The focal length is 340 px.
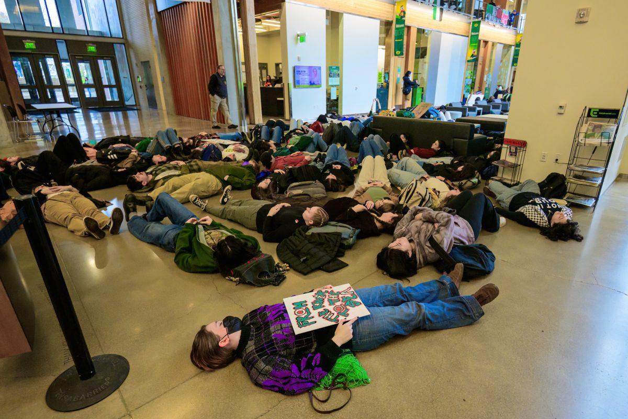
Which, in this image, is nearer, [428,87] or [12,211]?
[12,211]

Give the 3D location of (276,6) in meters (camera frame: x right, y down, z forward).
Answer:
(-1.29, -6.92, 11.72)

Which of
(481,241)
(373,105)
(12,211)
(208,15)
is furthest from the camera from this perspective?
(373,105)

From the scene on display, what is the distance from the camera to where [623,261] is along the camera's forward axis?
3164 mm

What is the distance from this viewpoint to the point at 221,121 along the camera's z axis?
12.4 meters

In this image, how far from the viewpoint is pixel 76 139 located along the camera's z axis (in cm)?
604

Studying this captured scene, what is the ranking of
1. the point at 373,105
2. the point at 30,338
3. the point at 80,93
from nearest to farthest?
the point at 30,338 < the point at 373,105 < the point at 80,93

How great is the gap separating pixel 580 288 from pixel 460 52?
19.9 metres

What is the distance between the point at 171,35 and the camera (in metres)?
14.5

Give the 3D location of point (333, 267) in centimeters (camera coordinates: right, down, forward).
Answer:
(17, 52, 304)

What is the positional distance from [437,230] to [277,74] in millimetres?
18527

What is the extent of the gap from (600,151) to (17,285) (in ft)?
20.2

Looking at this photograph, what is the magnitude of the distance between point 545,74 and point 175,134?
654 cm

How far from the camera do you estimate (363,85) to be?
15.0m

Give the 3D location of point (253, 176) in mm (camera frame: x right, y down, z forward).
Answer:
(-1008, -545, 5730)

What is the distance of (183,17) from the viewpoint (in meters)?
13.0

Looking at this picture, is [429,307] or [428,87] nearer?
[429,307]

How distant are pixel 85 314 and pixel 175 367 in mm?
1009

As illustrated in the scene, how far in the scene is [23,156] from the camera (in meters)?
7.24

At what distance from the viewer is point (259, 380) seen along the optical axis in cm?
185

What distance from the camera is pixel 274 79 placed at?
16344 mm

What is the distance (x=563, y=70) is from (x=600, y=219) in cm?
199
